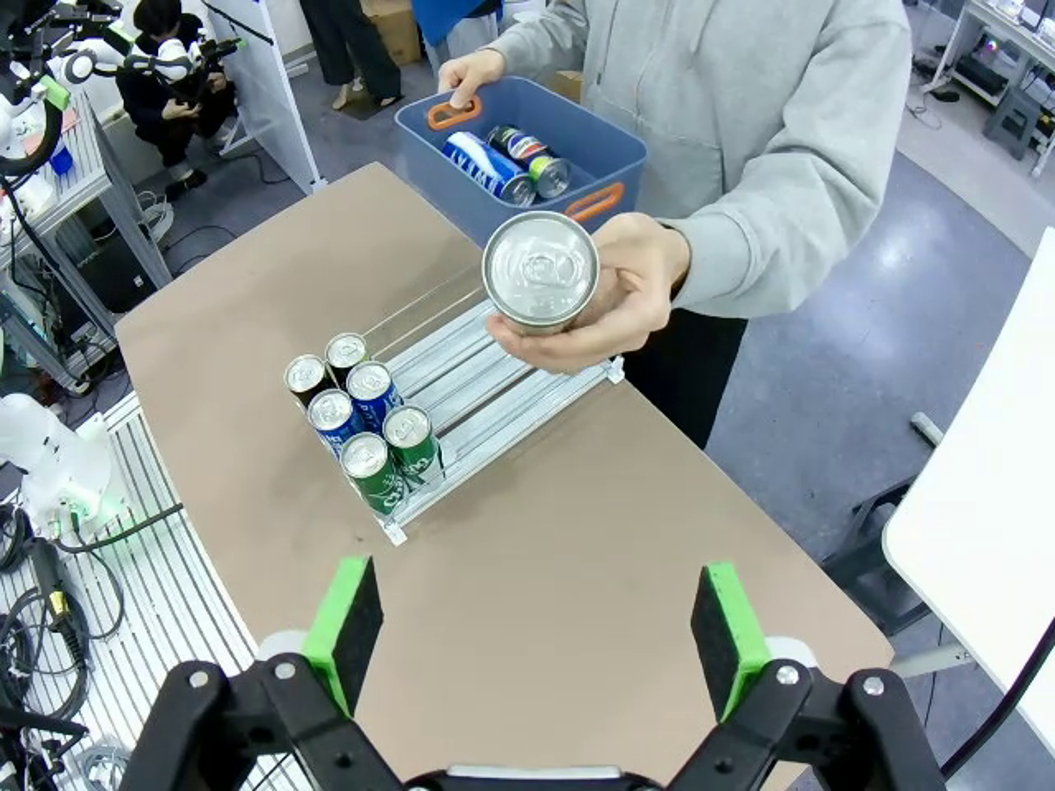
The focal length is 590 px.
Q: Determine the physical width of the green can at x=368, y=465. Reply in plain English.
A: About 0.048 meters, judging by the image.
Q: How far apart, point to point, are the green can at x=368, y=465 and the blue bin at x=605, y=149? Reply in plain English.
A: roughly 0.460 meters
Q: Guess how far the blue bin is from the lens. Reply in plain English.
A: The blue bin sits about 0.667 meters away.
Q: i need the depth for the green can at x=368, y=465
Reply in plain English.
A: 0.598 meters from the camera.
